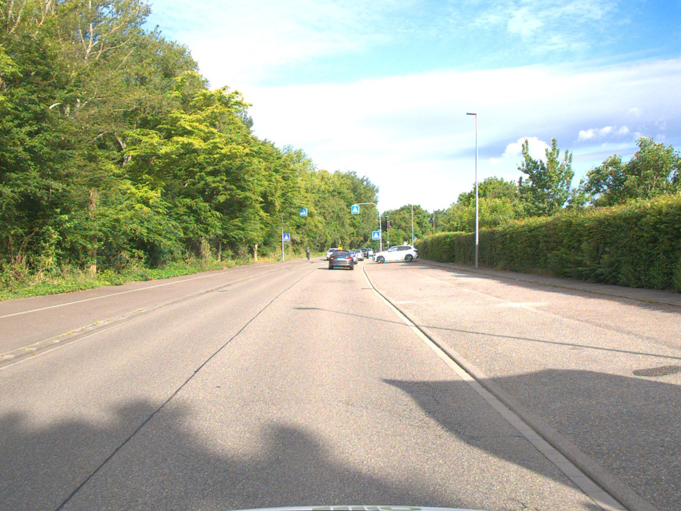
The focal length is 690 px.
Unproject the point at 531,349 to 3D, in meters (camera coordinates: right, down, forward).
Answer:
(2.78, 1.31, 10.02)

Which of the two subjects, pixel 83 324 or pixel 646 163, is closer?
pixel 83 324

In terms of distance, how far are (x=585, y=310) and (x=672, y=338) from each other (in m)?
4.42

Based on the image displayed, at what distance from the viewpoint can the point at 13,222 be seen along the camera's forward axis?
23.6m

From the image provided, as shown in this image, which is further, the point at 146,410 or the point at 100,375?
the point at 100,375

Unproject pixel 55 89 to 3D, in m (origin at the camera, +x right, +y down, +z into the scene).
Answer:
(-8.88, -4.93, 21.24)

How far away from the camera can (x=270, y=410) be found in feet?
22.5

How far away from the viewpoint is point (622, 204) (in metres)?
22.0

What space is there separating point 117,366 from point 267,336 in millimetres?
3195

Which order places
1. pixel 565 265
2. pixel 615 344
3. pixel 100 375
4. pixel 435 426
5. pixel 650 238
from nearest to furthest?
1. pixel 435 426
2. pixel 100 375
3. pixel 615 344
4. pixel 650 238
5. pixel 565 265

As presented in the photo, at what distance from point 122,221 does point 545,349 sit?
21.9 meters

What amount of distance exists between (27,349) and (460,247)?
4182 centimetres

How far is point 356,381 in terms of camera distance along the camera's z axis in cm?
819

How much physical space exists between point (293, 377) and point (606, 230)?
1605 centimetres

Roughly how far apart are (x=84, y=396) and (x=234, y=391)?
1711 millimetres

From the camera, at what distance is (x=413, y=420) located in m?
6.46

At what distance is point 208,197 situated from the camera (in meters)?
53.3

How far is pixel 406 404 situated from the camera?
7068 mm

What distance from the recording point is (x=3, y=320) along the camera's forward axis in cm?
1553

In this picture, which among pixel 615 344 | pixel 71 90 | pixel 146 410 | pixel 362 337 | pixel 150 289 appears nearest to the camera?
pixel 146 410

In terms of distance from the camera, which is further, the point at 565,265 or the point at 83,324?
the point at 565,265

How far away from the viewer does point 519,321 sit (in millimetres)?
13413

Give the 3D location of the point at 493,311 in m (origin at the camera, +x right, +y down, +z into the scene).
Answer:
(3.45, 1.20, 15.56)
